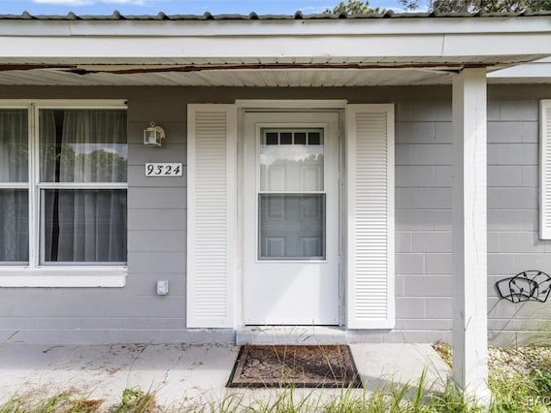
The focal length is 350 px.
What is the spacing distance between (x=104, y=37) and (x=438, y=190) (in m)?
2.93

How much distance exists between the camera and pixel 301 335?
3236 mm

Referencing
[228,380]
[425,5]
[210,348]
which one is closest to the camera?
[228,380]

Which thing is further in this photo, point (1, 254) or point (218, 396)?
point (1, 254)

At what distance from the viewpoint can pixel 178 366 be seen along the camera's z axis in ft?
9.38

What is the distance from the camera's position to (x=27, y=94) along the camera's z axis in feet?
11.0

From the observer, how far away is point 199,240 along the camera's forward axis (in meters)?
3.29

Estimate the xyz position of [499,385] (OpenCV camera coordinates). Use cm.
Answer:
(154, 123, 234)

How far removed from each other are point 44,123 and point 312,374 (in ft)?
11.0

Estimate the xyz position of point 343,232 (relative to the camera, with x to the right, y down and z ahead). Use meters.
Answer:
(0.66, 0.25, 3.33)

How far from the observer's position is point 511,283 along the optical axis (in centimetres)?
323

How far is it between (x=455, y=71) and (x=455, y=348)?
1.91 meters

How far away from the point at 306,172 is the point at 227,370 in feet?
6.21

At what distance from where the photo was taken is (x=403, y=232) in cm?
324

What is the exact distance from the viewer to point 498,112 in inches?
126

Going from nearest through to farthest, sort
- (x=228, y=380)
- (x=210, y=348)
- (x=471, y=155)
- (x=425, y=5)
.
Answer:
(x=471, y=155)
(x=228, y=380)
(x=210, y=348)
(x=425, y=5)

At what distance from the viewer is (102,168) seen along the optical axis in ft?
11.2

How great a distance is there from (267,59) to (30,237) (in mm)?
2807

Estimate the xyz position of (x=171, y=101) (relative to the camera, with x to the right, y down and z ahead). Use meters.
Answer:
(-0.97, -0.99, 3.30)

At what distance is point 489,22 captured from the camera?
2040 millimetres

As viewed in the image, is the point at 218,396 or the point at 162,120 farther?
the point at 162,120

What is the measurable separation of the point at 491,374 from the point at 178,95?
11.4ft

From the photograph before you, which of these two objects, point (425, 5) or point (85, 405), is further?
point (425, 5)
